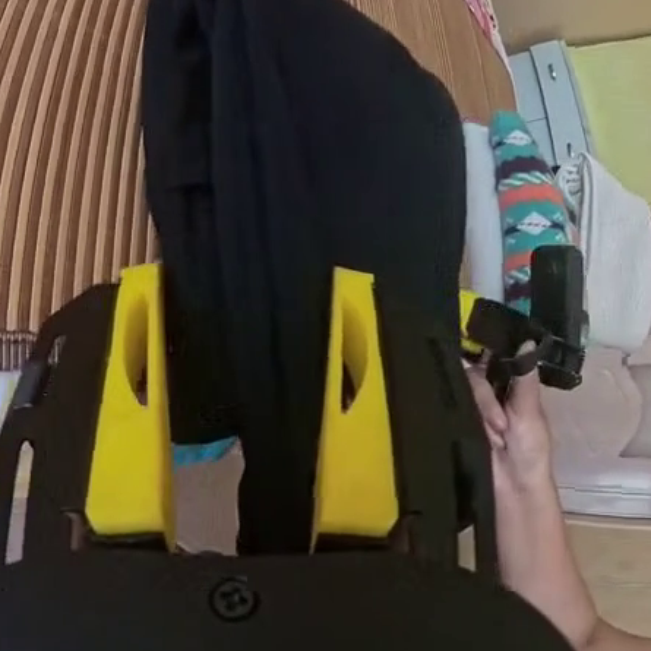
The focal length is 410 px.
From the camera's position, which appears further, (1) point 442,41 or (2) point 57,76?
(1) point 442,41

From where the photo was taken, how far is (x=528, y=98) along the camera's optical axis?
194.7cm

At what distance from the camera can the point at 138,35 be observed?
0.18 m

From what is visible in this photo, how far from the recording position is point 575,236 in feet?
2.58

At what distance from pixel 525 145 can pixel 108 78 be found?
0.70m

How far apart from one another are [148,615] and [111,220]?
184mm

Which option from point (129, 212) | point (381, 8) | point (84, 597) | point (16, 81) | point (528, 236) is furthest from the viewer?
point (528, 236)

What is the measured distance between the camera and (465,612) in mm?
52

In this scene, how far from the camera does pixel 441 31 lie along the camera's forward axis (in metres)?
0.65

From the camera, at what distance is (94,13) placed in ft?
0.51

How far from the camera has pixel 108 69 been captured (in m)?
0.17

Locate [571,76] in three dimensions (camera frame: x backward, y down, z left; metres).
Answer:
(-1.806, -1.285, -1.410)

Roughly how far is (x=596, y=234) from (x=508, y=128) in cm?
33.4

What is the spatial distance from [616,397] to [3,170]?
2.88 m

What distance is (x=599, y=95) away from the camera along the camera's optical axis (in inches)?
72.16

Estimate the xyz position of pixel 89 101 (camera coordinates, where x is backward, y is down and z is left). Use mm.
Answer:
(-164, -112, 116)

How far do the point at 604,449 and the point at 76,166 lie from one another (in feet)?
9.56

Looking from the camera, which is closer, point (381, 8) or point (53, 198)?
point (53, 198)

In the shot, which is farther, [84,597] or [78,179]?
[78,179]

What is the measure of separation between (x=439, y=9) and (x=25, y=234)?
87.3 centimetres

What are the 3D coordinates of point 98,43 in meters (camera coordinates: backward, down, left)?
(-0.162, -0.148, 0.115)

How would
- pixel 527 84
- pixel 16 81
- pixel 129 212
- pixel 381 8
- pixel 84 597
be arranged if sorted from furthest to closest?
pixel 527 84, pixel 381 8, pixel 129 212, pixel 16 81, pixel 84 597

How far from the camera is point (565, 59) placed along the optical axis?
180.3 cm
